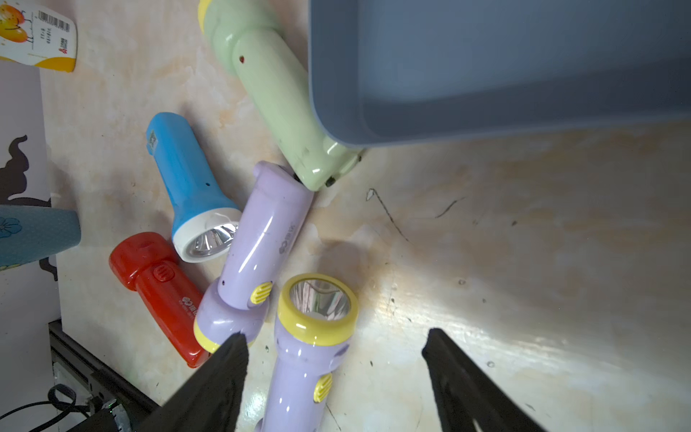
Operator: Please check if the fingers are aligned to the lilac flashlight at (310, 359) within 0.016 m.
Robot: no
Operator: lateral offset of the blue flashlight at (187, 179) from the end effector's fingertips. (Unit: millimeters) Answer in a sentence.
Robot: To line the gripper up with the blue flashlight at (187, 179), it needs to move 112 mm left.
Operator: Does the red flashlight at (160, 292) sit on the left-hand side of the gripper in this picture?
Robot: yes
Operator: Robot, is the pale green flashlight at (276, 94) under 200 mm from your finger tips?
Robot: yes
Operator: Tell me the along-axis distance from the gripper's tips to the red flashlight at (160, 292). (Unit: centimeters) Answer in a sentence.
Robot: Along where the gripper points, the separation between its tips and the red flashlight at (160, 292) is 8.9 cm.
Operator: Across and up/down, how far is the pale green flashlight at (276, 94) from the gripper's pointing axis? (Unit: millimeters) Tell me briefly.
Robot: Move the gripper 35 mm left and 81 mm up.
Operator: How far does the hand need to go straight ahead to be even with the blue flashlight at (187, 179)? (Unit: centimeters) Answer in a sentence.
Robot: The remaining forward travel before the fingers are even with the blue flashlight at (187, 179) is 10.6 cm.
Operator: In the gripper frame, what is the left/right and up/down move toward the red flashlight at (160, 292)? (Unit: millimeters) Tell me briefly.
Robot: Move 150 mm left and 61 mm down.
